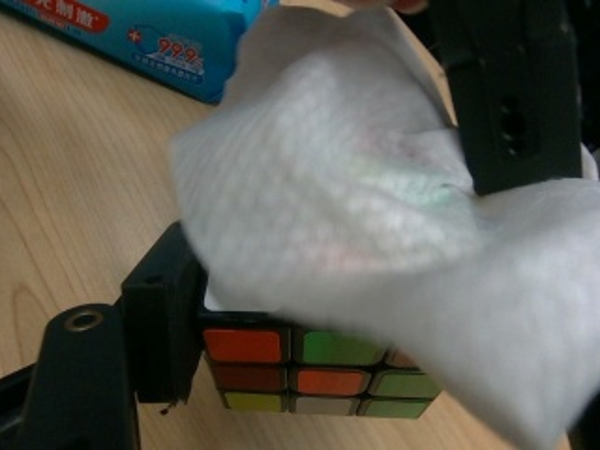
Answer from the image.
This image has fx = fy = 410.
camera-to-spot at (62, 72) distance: 208 mm.
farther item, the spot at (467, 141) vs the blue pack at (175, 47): The blue pack at (175, 47).
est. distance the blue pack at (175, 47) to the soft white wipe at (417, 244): 198 mm.
